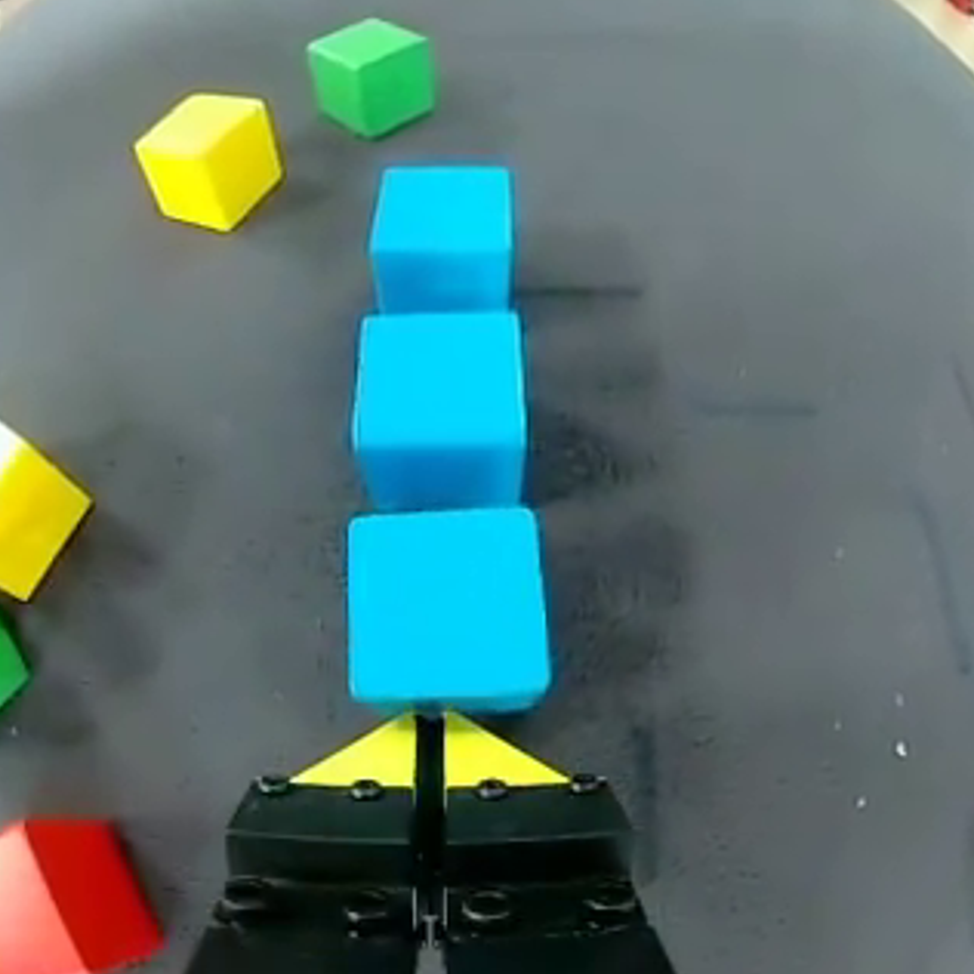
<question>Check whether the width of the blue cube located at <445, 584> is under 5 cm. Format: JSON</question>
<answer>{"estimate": true}</answer>
